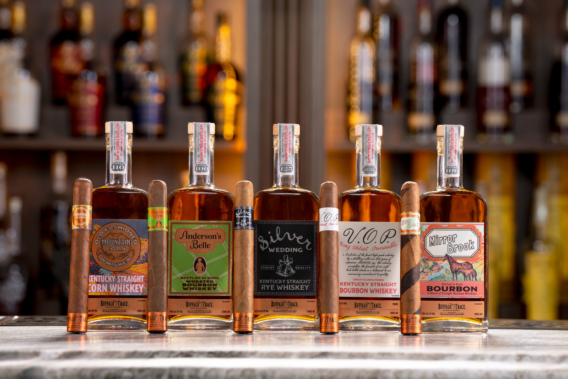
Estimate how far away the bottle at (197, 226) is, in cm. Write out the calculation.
Edges: (201, 123), (201, 330)
Real size ≈ 21.4 cm
Size in pixels = 330 - 123 = 207 px
Focal length ≈ 1520 px
Depth = focal length × real size / size in pixels = 1520 × 21.4 / 207 = 157.1 cm
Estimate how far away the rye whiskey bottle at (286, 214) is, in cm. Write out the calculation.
Edges: (286, 123), (286, 330)
Real size ≈ 21.4 cm
Size in pixels = 330 - 123 = 207 px
Depth = focal length × real size / size in pixels = 1520 × 21.4 / 207 = 157.1 cm
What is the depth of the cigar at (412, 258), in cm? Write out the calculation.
Edges: (409, 181), (411, 335)
Real size ≈ 15.6 cm
Size in pixels = √((411 - 409)² + (335 - 181)²) = 154 px
Depth = focal length × real size / size in pixels = 1520 × 15.6 / 154 = 154.0 cm
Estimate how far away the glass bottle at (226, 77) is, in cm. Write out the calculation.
Edges: (224, 13), (224, 139)
Real size ≈ 28.4 cm
Size in pixels = 139 - 13 = 126 px
Depth = focal length × real size / size in pixels = 1520 × 28.4 / 126 = 342.6 cm
